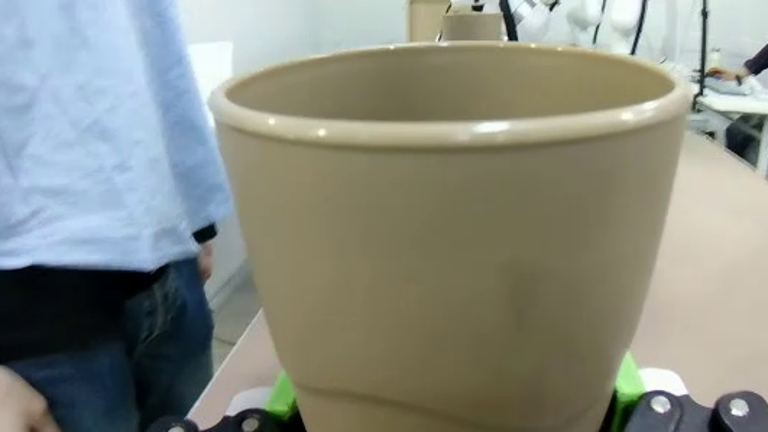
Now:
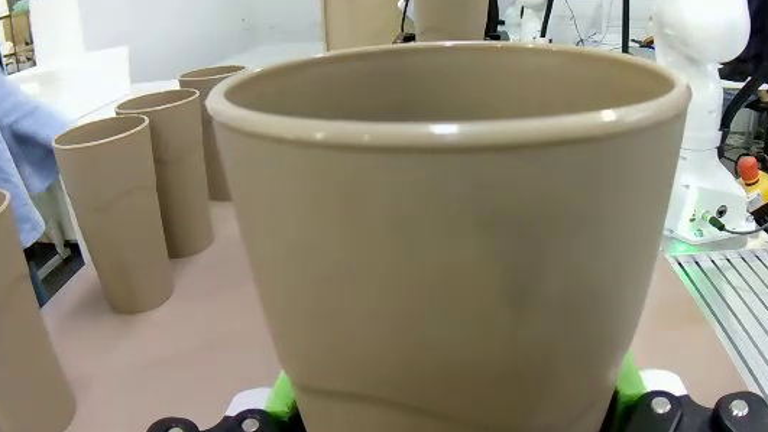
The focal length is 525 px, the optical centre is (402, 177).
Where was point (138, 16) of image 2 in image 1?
[221, 18]
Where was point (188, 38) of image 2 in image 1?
[264, 46]
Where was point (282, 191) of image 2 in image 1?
on the gripper
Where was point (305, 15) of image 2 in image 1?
[372, 32]
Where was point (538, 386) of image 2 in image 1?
on the gripper
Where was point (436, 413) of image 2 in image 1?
on the gripper
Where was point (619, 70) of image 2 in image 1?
on the gripper
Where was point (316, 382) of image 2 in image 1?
on the gripper
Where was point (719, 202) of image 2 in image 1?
out of view
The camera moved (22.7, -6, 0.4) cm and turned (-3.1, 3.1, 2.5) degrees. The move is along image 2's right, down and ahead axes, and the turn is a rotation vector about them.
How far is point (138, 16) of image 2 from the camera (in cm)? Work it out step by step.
Same point in image 1: (221, 18)
Lens distortion: too large to triangulate
Estimated depth ≈ 202.8 cm
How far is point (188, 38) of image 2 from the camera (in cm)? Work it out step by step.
Same point in image 1: (264, 46)
Lens distortion: too large to triangulate
Estimated depth ≈ 253.5 cm
